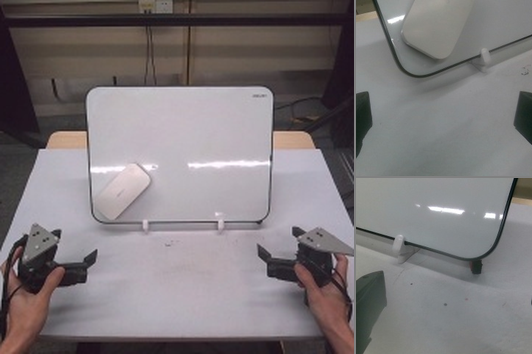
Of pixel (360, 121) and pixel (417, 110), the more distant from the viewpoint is pixel (417, 110).
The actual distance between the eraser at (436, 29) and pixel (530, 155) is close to 6.4 inches.
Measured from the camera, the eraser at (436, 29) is 6.9 inches away.
